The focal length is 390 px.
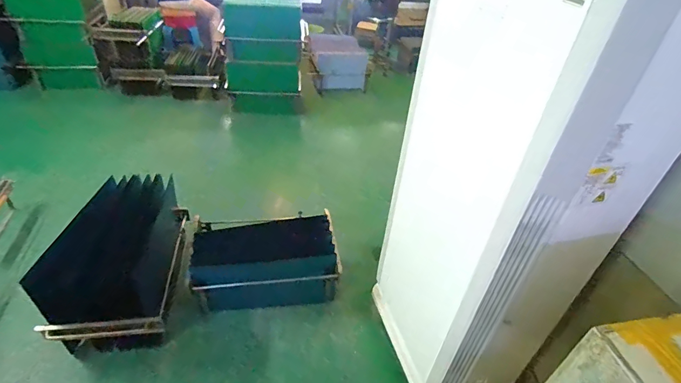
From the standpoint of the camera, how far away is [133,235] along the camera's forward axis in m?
1.685

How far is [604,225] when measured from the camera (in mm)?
958

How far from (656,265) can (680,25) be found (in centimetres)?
78.6

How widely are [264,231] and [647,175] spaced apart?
151.7 cm

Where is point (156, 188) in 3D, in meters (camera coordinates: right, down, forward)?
(-0.804, -0.013, 1.702)

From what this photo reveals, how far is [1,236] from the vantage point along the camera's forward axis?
6.804 ft

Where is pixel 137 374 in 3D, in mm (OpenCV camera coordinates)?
(-840, 755, 1608)

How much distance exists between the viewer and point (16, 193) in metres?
2.158

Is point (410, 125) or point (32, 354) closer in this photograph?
point (410, 125)

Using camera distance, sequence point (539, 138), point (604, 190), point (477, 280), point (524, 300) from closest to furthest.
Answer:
point (539, 138) < point (604, 190) < point (477, 280) < point (524, 300)

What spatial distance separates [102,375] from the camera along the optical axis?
158.2 cm

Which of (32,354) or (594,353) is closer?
(594,353)

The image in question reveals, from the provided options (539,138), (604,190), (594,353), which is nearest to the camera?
(594,353)

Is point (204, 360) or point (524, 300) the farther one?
point (204, 360)

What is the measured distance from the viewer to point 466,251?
1.201m

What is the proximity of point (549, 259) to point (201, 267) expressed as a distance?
146.5cm

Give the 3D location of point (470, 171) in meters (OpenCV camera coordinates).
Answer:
(0.369, -0.056, 1.106)

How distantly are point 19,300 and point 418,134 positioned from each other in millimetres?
1920

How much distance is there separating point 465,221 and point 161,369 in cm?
138.8

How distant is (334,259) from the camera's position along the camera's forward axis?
1.802 metres

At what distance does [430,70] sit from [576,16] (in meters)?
0.515

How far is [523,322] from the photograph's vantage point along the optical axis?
47.67 inches

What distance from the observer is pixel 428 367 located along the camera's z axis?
4.667ft
